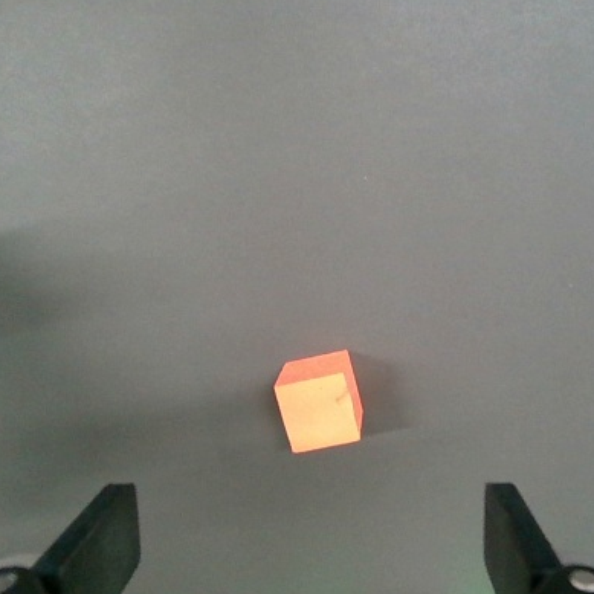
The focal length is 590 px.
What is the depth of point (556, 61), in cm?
47.9
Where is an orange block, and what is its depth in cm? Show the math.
Pixel: (318, 402)
Endpoints: (309, 358), (328, 448)
Apparent size = sqrt((328 - 309)^2 + (448 - 358)^2) = 92 px
Physical size ≈ 8.1 cm
Depth = focal length * physical size / apparent size = 590 * 8.1 / 92 = 51.9 cm
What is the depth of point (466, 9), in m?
0.475
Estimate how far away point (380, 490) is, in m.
0.572
